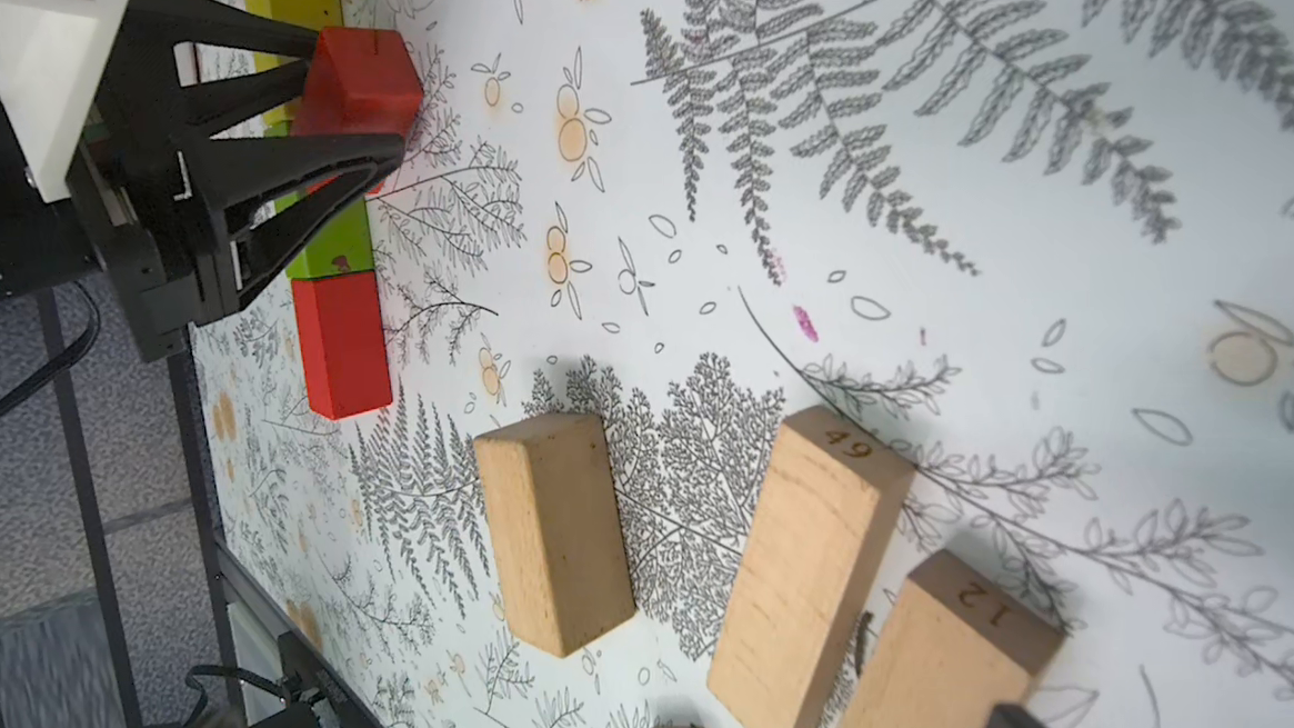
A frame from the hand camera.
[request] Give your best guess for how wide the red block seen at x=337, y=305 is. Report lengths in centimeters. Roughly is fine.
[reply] 4cm
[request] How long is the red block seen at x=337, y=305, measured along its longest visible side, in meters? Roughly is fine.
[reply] 0.06m
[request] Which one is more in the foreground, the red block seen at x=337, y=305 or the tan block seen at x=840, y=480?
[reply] the tan block
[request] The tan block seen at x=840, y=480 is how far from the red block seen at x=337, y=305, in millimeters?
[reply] 240mm
